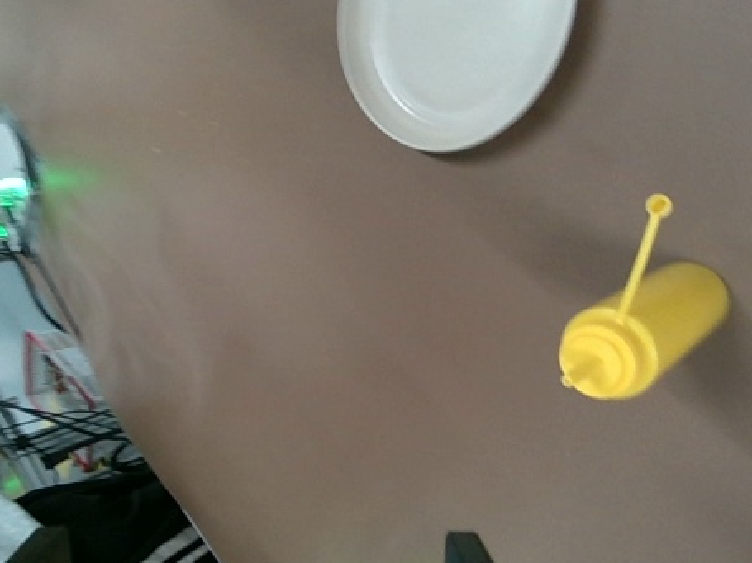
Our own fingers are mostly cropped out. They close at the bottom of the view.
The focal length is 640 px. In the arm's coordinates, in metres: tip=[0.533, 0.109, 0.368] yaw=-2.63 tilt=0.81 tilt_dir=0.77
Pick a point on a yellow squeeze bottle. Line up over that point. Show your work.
Yellow squeeze bottle: pixel (643, 332)
Spot straight below the gripper: (597, 337)
Offset right in the picture ≈ 0.016 m
Offset up in the picture ≈ 0.002 m
Picture right, in the arm's axes = (cos(yaw), sin(yaw)) = (cos(-2.63), sin(-2.63)) = (-0.872, -0.490)
Picture up, in the arm's axes = (-sin(yaw), cos(yaw)) = (0.490, -0.872)
Move = offset right * picture right + offset up * picture up = 0.016 * (-0.872, -0.490) + 0.002 * (0.490, -0.872) = (-0.013, -0.010) m
Target = tip + move = (0.533, 0.109) + (-0.013, -0.010) = (0.520, 0.099) m
Length of the move = sqrt((-0.013)^2 + (-0.010)^2) = 0.016 m
Already lined up (within 0.02 m)? 0.016 < 0.02, so yes
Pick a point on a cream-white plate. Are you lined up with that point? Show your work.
Cream-white plate: pixel (458, 22)
Spot straight below the gripper: (597, 337)
Offset right in the picture ≈ -0.178 m
Offset up in the picture ≈ 0.172 m
Picture right, in the arm's axes = (cos(yaw), sin(yaw)) = (cos(-2.63), sin(-2.63)) = (-0.872, -0.490)
Picture up, in the arm's axes = (-sin(yaw), cos(yaw)) = (0.490, -0.872)
Move = offset right * picture right + offset up * picture up = -0.178 * (-0.872, -0.490) + 0.172 * (0.490, -0.872) = (0.239, -0.063) m
Target = tip + move = (0.533, 0.109) + (0.239, -0.063) = (0.772, 0.046) m
Length of the move = sqrt(0.239^2 + (-0.063)^2) = 0.247 m
Lined up (within 0.02 m)? 0.247 >= 0.02, so no
